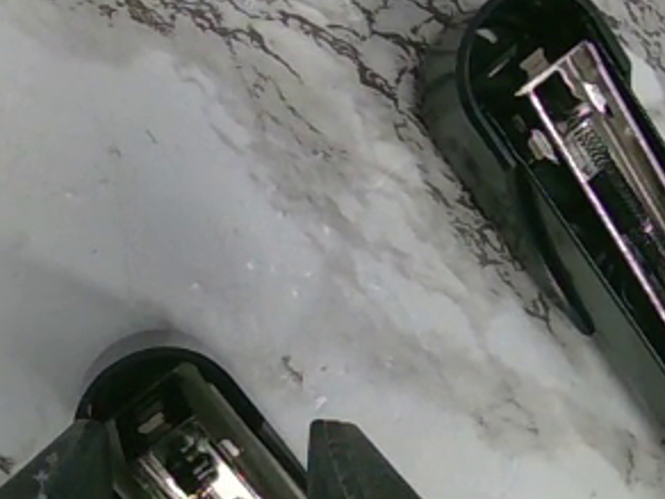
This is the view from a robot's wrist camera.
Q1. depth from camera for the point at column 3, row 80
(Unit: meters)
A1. Roughly 0.160 m.

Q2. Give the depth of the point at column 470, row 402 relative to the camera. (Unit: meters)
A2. Around 0.195 m.

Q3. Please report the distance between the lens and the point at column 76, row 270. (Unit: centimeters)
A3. Somewhere near 16.9 cm.

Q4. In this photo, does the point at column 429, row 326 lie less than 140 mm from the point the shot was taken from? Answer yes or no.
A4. No

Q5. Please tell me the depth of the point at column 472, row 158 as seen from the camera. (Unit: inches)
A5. It's about 7.1 in away.

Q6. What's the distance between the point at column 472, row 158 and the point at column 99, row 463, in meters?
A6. About 0.089 m, straight-line.

